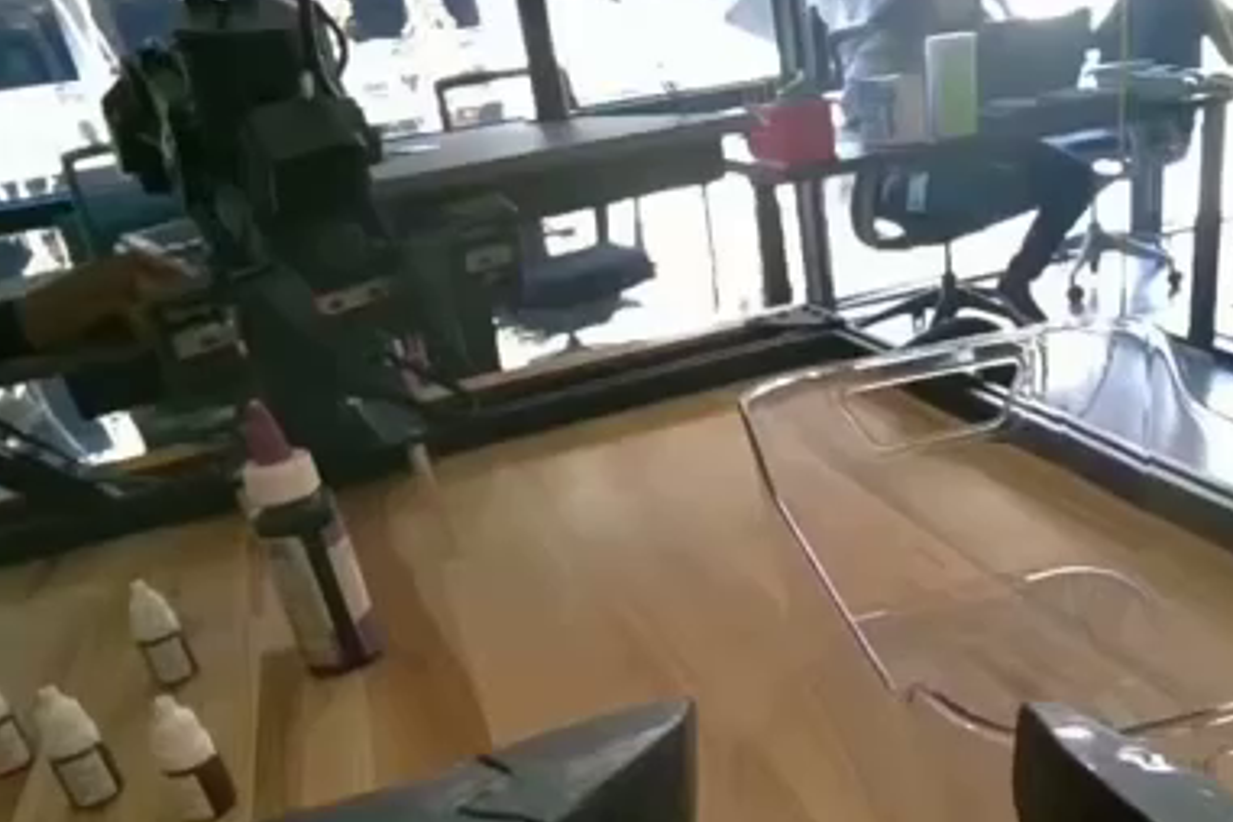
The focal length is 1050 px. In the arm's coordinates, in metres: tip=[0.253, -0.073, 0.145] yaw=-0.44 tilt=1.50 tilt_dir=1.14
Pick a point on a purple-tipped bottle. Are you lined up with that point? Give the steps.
Purple-tipped bottle: at (302, 529)
Going straight down, the gripper lands: below the image
Gap right in the image: about -0.217 m
Gap up in the image: about 0.301 m
Image right, in the arm's axes = (cos(yaw), sin(yaw)) = (cos(-0.44), sin(-0.44)) = (0.905, -0.426)
Image up, in the arm's axes = (-sin(yaw), cos(yaw)) = (0.426, 0.905)
Move = gap right * image right + gap up * image up = -0.217 * (0.905, -0.426) + 0.301 * (0.426, 0.905) = (-0.068, 0.365) m
Goal = tip + move = (0.253, -0.073) + (-0.068, 0.365) = (0.185, 0.292) m
Length of the move = sqrt((-0.068)^2 + 0.365^2) = 0.371 m
Lined up (within 0.02 m)? 0.371 >= 0.02, so no
